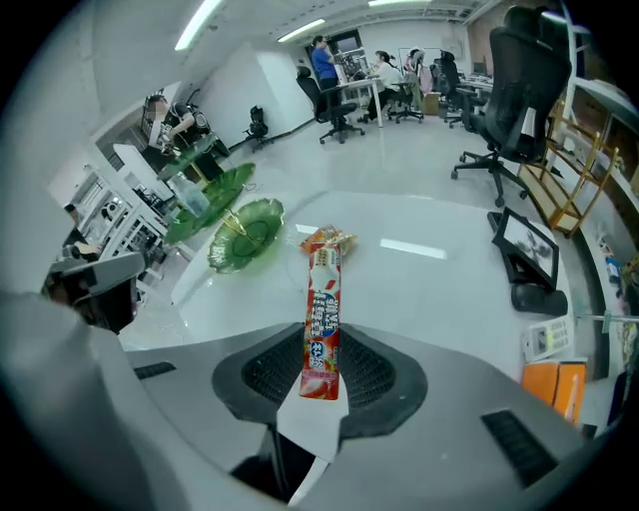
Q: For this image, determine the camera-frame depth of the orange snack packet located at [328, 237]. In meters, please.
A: 0.281 meters
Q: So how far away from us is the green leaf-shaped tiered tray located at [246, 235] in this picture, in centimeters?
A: 38.3 centimeters
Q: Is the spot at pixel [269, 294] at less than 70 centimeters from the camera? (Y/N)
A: Y
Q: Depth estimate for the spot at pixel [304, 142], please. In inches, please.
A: 94.9 inches
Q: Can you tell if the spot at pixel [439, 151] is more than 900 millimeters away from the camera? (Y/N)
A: Y
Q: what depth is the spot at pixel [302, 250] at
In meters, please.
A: 0.317 meters
